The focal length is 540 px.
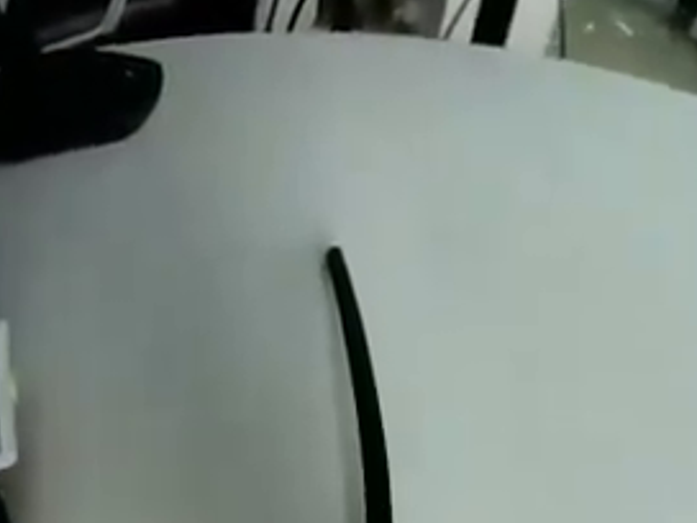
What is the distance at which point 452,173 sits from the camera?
0.232 meters

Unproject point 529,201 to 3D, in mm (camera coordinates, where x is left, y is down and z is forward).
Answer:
(-77, -28, 226)

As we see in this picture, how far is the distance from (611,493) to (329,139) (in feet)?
0.595

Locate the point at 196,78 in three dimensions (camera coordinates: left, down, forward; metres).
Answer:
(0.080, -0.101, 0.272)

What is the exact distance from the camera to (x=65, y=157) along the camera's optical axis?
21.9 cm

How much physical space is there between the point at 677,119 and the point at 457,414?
30.4 centimetres

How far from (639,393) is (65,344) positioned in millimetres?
192

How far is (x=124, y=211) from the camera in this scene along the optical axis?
0.198m

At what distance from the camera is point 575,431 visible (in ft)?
0.496

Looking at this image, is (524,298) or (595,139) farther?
(595,139)

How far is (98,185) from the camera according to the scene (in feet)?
0.681

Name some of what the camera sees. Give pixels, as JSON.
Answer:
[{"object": "black cable", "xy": [365, 426]}]

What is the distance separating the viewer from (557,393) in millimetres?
160

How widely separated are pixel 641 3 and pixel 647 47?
3.359ft

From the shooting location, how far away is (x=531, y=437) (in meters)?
0.149

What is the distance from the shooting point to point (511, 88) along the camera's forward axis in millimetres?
301

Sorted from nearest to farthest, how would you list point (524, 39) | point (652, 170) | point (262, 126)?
point (262, 126), point (652, 170), point (524, 39)

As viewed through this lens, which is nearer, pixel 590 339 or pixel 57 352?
pixel 57 352
